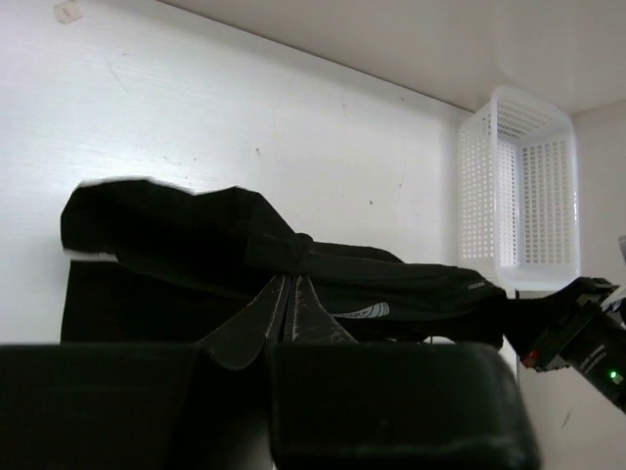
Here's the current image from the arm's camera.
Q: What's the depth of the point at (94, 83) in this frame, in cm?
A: Approximately 44.1 centimeters.
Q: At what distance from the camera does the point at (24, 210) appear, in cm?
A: Approximately 40.1 centimeters.
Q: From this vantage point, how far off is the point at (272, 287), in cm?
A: Approximately 12.5 centimeters.
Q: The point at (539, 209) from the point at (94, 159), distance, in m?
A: Approximately 0.817 meters.
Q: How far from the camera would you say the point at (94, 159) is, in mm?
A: Approximately 435 millimeters.
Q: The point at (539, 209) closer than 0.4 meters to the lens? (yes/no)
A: No.
